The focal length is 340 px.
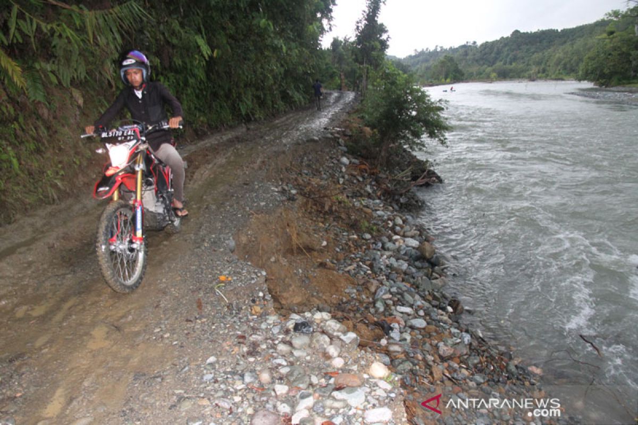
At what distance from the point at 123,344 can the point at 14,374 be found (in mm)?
790

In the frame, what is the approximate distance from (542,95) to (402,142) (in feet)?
168

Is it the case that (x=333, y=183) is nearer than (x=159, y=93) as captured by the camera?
No

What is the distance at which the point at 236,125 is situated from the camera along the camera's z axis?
13.8 m

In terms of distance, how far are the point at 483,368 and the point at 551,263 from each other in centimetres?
422

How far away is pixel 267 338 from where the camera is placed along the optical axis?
3.44 metres

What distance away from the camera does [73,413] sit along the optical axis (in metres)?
2.51

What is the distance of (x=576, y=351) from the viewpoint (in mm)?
4879

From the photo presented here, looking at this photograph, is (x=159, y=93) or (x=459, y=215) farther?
(x=459, y=215)

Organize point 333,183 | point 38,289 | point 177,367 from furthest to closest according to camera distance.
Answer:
point 333,183 → point 38,289 → point 177,367

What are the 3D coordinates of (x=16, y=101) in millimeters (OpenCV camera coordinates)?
(-4861, -1788, 5449)

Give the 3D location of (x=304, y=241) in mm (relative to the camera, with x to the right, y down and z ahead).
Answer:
(-256, 537, 6176)

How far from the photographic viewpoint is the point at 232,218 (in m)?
6.02

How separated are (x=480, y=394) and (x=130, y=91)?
5486 millimetres

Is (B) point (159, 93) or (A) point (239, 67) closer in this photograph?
(B) point (159, 93)

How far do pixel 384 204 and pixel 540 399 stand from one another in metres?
6.31

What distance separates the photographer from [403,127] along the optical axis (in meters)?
11.3

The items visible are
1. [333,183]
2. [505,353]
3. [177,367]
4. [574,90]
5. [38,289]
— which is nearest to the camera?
[177,367]

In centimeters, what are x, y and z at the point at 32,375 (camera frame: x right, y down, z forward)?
(-237, 135, 281)

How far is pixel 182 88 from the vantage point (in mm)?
10391

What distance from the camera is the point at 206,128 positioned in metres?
11.7

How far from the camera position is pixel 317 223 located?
7164 mm

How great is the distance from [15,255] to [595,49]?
94.6 meters
